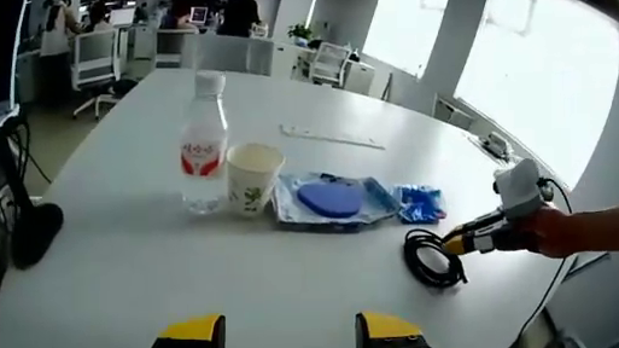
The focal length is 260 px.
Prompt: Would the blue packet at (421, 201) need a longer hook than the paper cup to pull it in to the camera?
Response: Yes.

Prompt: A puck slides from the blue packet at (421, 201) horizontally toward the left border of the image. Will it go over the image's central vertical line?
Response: Yes.

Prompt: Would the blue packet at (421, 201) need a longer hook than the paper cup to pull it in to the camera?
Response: Yes.

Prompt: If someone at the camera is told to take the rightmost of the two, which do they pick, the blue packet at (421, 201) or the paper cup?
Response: The blue packet.

